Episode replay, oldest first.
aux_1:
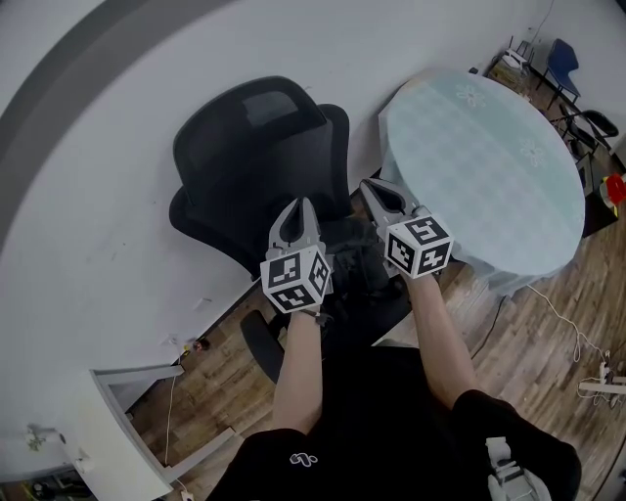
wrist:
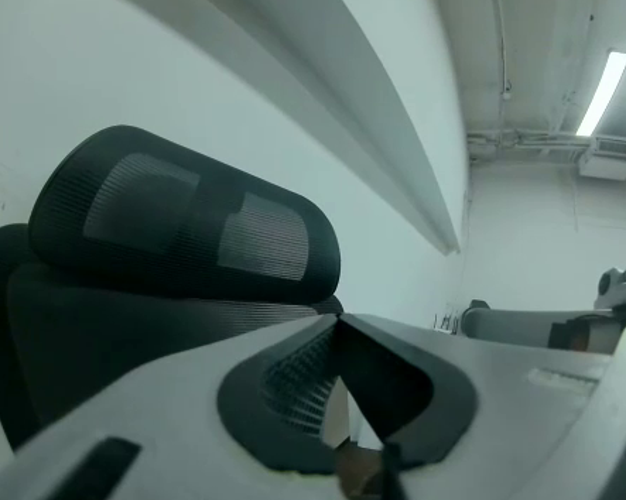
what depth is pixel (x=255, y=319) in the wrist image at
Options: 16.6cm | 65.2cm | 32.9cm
32.9cm
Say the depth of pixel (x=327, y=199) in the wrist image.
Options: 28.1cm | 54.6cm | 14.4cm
54.6cm
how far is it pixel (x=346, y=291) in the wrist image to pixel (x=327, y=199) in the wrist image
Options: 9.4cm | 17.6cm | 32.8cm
32.8cm
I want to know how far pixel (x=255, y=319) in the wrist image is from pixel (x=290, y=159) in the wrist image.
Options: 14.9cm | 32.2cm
32.2cm
